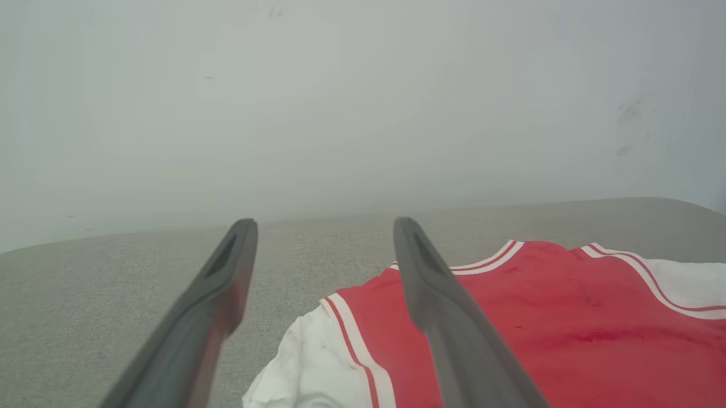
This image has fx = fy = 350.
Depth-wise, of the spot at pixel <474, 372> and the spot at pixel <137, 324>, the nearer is the spot at pixel <474, 372>.
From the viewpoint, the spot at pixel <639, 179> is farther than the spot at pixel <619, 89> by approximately 5.1 in.
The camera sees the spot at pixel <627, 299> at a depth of 12.6 in.
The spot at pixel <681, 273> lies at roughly 13.6 in from the camera.
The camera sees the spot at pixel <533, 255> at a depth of 14.8 in.
